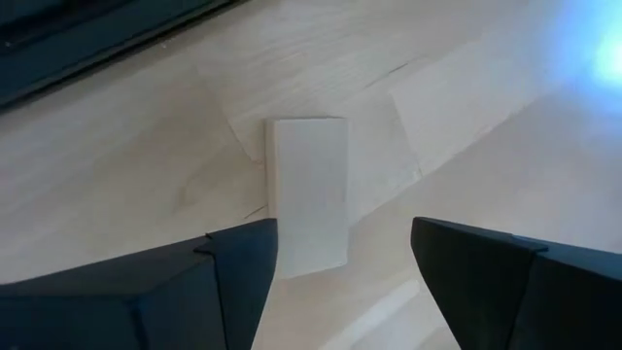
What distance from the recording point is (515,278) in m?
0.065

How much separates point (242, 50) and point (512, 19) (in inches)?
5.53

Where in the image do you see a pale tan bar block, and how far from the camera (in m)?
(309,195), 0.125 m

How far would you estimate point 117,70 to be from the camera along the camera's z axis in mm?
101

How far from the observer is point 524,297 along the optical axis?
6.3 cm

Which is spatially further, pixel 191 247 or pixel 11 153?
pixel 11 153

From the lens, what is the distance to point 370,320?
167 millimetres

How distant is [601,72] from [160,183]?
10.23 inches

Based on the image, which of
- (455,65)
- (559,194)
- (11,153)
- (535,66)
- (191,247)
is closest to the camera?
(191,247)

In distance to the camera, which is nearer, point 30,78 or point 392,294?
point 30,78

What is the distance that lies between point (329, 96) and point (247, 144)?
0.130ft

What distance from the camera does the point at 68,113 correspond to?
0.098 meters

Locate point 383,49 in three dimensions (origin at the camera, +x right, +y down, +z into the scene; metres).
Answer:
(0.030, -0.056, 0.136)

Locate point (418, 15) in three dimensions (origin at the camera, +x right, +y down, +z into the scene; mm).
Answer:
(46, -73, 138)

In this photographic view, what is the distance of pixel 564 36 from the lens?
17.7 centimetres

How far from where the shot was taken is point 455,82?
154mm

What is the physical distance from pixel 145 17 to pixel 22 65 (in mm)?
34

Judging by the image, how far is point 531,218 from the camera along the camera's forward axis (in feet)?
0.659
